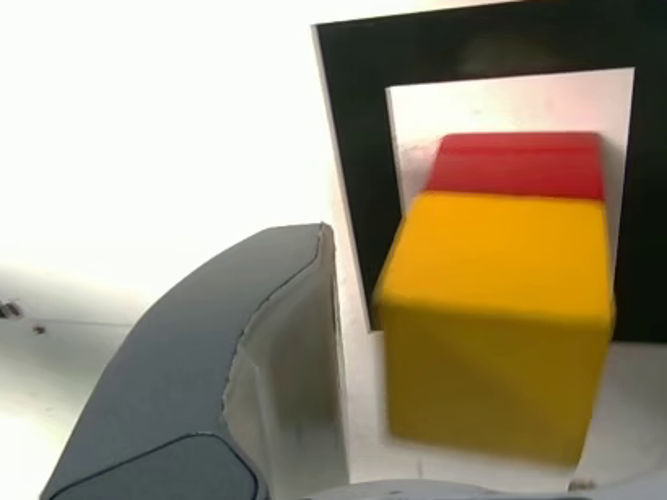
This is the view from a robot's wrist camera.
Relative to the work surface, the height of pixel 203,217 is 0.000 metres.
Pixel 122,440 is 0.129 metres above the work surface.
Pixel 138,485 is 0.134 metres above the work surface.
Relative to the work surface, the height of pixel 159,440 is 0.128 metres.
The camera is 0.169 metres above the work surface.
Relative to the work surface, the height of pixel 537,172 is 0.024 metres.
